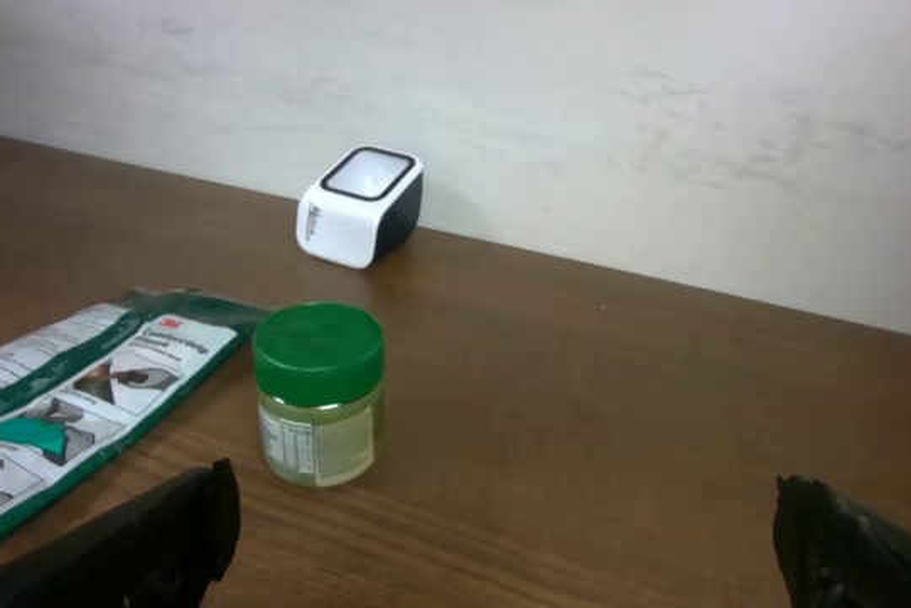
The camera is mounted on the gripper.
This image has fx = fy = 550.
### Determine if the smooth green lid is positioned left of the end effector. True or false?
True.

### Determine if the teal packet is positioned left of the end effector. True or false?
True.

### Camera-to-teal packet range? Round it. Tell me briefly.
0.31 m, roughly.

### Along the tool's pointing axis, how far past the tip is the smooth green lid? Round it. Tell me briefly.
Still 0.17 m.

